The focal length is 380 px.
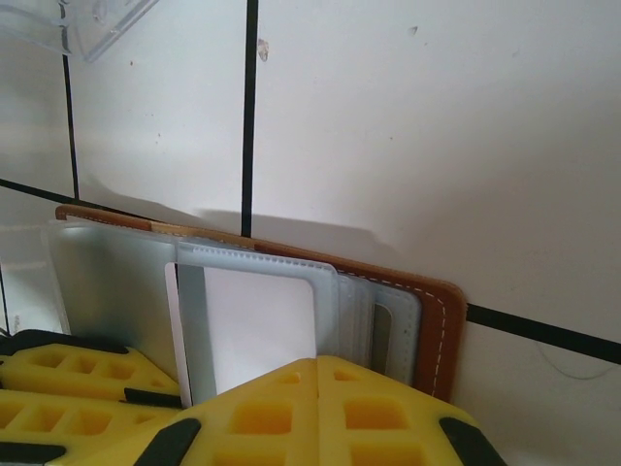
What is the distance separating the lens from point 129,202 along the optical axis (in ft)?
0.48

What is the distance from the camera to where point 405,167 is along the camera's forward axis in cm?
8.5

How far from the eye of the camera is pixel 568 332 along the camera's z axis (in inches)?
2.88

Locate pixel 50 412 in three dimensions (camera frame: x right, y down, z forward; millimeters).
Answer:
(-75, 51, 110)

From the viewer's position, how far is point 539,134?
70mm

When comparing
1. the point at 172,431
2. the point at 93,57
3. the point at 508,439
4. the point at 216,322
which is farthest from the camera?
the point at 93,57

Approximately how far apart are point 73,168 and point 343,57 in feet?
0.44

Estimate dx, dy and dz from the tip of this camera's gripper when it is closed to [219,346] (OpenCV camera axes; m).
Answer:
(-0.029, -0.002, 0.022)

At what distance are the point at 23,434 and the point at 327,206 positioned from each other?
100mm

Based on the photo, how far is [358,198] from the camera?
0.303 ft

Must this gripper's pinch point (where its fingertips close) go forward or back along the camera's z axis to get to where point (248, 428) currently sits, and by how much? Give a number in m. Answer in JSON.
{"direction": "back", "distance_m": 0.022}

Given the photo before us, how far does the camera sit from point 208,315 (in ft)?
0.38

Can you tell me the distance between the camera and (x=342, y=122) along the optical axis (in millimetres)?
92

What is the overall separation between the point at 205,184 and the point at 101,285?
63 millimetres

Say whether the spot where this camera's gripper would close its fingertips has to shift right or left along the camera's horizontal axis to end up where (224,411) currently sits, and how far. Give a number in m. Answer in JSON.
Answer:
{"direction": "left", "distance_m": 0.017}

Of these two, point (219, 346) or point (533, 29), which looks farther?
point (219, 346)

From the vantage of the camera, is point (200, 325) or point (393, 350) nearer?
point (393, 350)

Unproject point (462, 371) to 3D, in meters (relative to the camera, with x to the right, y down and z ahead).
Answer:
(0.034, 0.030, 0.086)

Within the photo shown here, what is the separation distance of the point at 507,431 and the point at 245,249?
7.8cm

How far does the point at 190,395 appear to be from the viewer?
0.412 ft

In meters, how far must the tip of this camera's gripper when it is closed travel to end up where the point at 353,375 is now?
0.02

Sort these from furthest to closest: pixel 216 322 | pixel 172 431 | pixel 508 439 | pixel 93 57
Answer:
pixel 93 57, pixel 216 322, pixel 508 439, pixel 172 431

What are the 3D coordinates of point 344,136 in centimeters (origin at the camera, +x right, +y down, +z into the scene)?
(0.8, -2.4, 9.2)

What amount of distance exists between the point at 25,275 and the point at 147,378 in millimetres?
132

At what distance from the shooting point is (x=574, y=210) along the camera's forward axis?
0.07 meters

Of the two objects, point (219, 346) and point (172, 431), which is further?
point (219, 346)
